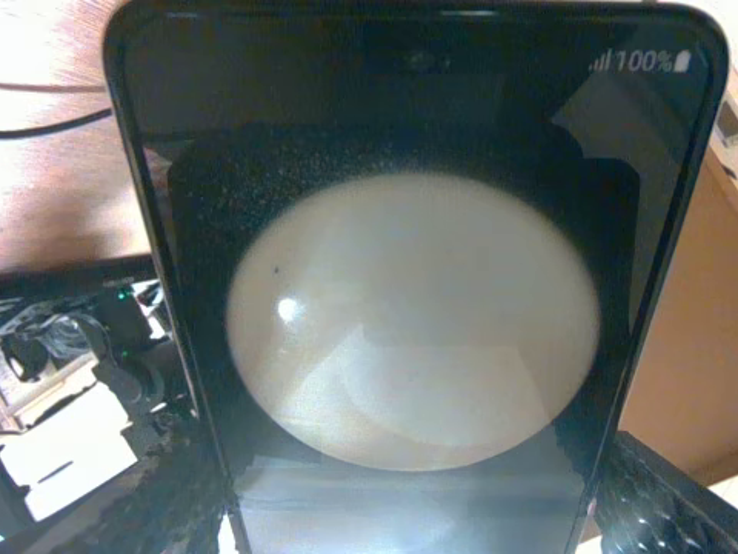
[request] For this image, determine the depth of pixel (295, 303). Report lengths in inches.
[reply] about 3.0 inches
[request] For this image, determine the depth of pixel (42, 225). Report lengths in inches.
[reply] about 16.5 inches
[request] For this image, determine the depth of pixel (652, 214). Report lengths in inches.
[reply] about 2.6 inches
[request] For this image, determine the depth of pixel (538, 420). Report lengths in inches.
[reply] about 3.2 inches
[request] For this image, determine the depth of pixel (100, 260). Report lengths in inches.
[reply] about 21.9 inches
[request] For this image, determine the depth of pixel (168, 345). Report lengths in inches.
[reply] about 23.2 inches
